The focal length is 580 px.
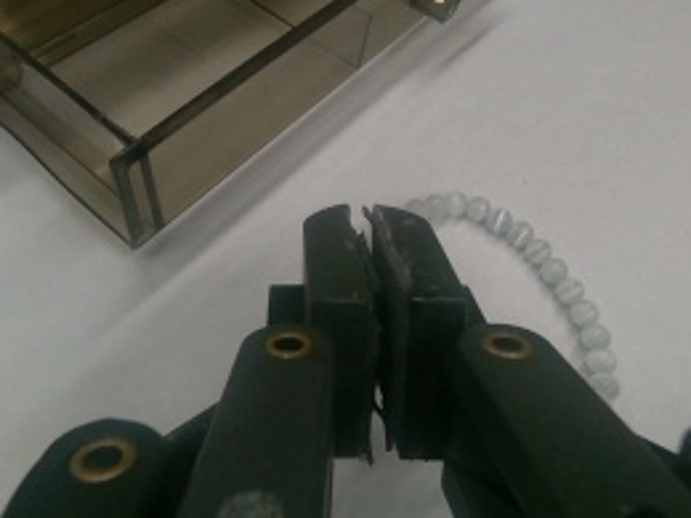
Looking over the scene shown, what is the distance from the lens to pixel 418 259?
0.09 m

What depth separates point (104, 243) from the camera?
12.7 centimetres

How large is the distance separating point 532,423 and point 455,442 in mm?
21

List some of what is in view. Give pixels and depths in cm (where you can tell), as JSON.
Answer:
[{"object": "open drawer", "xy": [179, 75], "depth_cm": 15.2}, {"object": "bead bracelet", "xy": [546, 272]}]

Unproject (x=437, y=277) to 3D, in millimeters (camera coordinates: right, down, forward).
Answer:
(13, 3, 82)

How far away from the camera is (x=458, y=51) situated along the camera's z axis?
0.577 ft

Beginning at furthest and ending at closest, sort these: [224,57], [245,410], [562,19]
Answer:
[562,19], [224,57], [245,410]

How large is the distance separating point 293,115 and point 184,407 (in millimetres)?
76

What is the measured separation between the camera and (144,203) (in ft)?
0.37

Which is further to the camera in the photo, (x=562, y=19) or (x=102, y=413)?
(x=562, y=19)

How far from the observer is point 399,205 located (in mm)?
144

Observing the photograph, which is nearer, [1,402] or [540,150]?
[1,402]

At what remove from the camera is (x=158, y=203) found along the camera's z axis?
0.384ft

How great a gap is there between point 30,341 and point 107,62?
0.08 m

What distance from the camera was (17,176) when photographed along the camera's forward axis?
0.430 feet

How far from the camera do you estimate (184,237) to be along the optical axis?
130 millimetres

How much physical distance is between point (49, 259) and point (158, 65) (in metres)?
0.06

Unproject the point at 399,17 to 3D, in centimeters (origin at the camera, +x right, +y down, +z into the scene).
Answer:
(1.5, -6.6, 15.6)
